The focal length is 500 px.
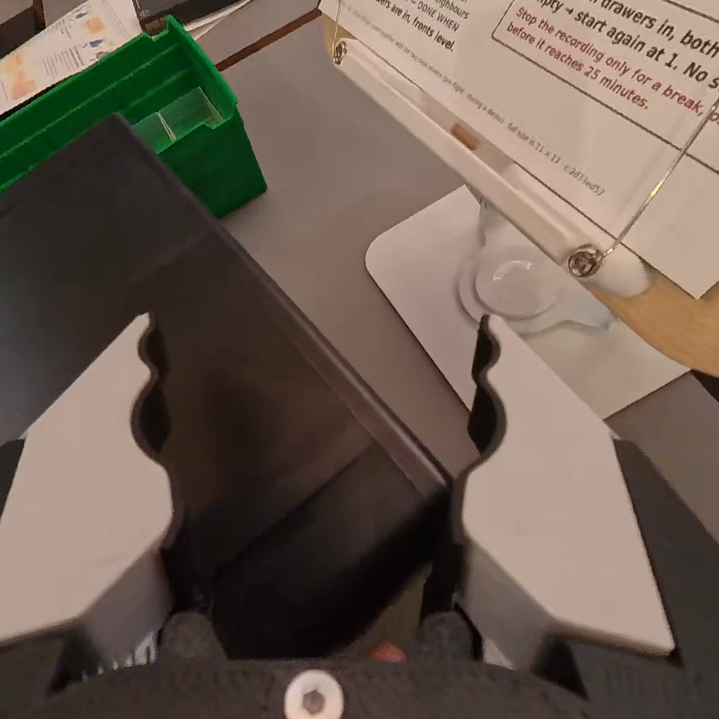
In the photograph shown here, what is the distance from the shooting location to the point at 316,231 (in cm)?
46.6

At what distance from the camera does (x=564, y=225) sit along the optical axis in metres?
0.194

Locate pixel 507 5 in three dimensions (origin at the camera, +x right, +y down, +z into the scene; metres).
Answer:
(0.063, -0.153, 0.220)

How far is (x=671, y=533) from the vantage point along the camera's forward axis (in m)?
0.075

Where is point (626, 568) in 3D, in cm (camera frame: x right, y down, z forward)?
(3.6, 2.8, 7.0)

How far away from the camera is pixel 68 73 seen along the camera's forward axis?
25.29 inches

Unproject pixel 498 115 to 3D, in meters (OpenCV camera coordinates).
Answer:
(0.060, -0.107, 0.223)

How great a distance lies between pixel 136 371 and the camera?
10.0 centimetres

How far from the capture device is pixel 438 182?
0.458 meters

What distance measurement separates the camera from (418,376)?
0.375 m

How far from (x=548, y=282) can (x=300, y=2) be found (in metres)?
0.548

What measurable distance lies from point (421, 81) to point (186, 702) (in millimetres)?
274

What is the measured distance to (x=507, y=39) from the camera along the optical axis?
220 mm

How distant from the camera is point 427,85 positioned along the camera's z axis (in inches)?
9.89
